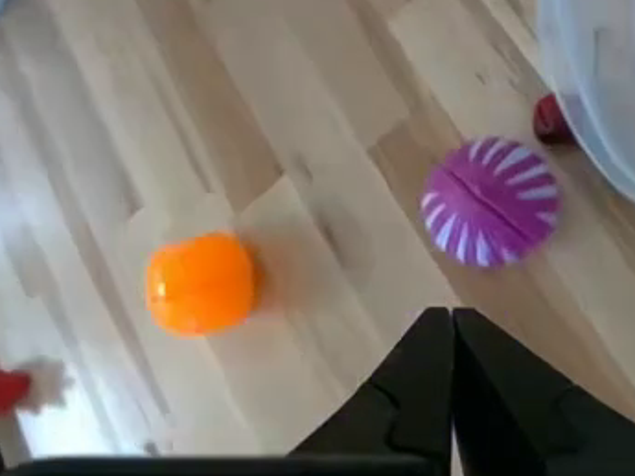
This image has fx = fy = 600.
1. Nudge the orange toy fruit located at x=203, y=267 a little rightward in the picture: are the magenta striped ball and the orange toy fruit located at x=203, y=267 then further apart or closer together?
Closer together
2. If someone viewed this photo upside down, would the orange toy fruit located at x=203, y=267 look lower than the magenta striped ball to them?
No
3. If a bug swapped left and right in a detector, which object would it wrongly call the right one, the orange toy fruit located at x=203, y=267 or the magenta striped ball?
The orange toy fruit
